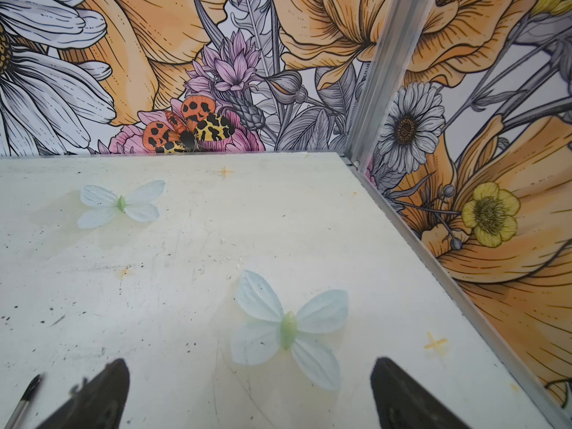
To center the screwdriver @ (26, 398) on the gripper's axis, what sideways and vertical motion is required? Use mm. 148 mm left; 80 mm down
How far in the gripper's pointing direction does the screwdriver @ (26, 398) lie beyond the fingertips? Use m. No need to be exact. Roughly 0.04 m
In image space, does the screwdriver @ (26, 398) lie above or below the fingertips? Below
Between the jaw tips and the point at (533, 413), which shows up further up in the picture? The jaw tips
